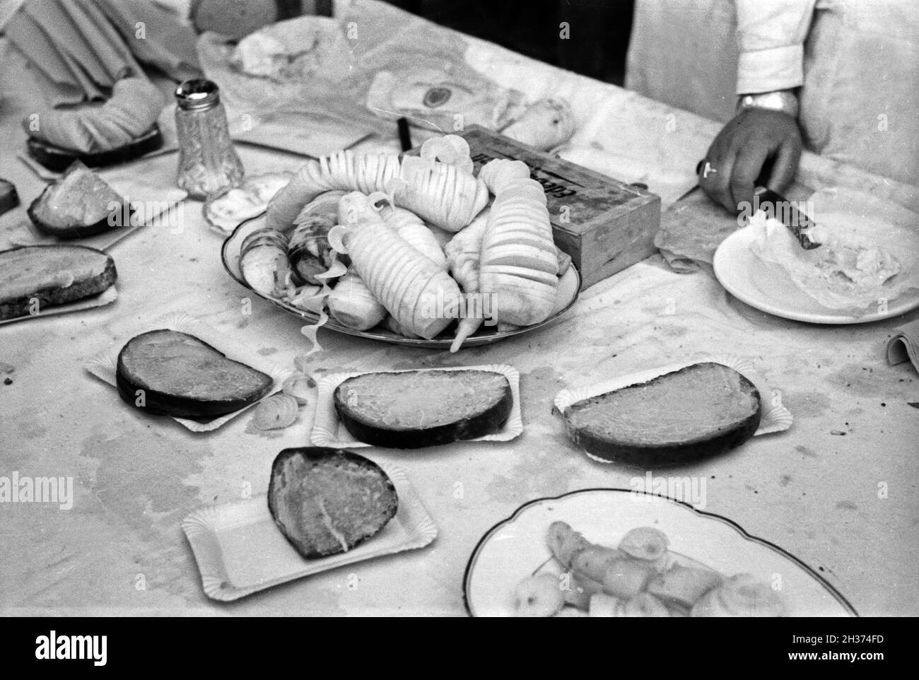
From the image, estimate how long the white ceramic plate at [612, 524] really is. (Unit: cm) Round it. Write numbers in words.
twenty-three centimetres
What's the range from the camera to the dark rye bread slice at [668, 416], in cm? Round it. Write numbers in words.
ninety-eight centimetres
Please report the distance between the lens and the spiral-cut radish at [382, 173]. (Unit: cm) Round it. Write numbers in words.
one hundred thirteen centimetres
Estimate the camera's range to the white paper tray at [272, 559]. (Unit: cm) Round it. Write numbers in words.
ninety centimetres
